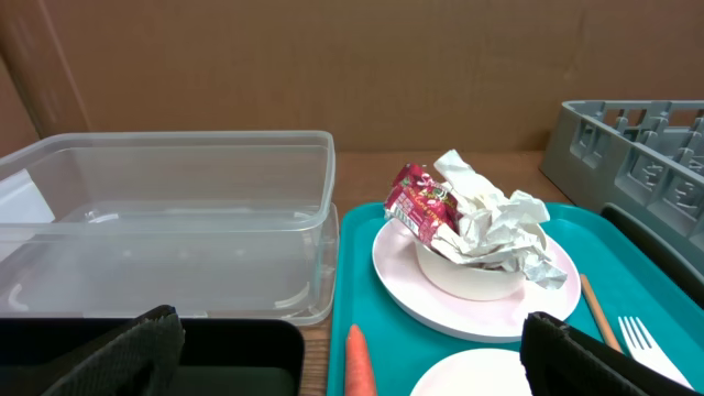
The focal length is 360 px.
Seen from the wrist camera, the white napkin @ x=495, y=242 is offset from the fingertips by 10.5 centimetres right.
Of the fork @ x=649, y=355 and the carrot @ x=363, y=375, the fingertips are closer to the carrot.
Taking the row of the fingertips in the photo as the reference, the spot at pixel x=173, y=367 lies below it.
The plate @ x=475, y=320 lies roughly 22.9 centimetres from the fingertips.
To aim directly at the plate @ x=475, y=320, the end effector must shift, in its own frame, down.
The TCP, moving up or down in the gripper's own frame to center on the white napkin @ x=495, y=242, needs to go 7.2 centimetres down.
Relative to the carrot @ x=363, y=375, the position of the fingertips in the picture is higher.
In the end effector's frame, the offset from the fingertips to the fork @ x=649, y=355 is 22.0 centimetres right, 14.7 centimetres down and 11.4 centimetres forward.
